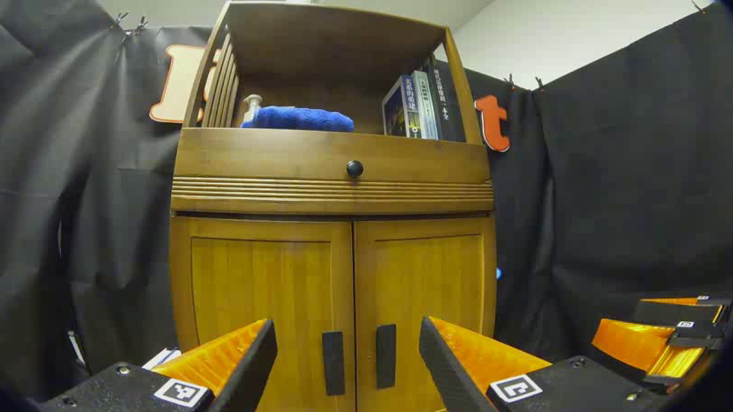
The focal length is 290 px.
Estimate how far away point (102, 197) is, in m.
0.572
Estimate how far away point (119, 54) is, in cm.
65.4
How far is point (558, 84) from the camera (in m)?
1.028
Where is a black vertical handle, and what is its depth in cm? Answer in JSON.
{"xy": [385, 333], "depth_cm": 38.8}
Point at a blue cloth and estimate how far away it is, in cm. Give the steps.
Location: (276, 116)
Opposite edges: (255, 116), (352, 120)
Span in pixels = √((352 − 255)² + (120 − 116)²) = 97 px
Actual span ≈ 16.8 cm
Depth = focal length × actual span ÷ span in pixels = 290 × 16.8 ÷ 97 = 50.2 cm
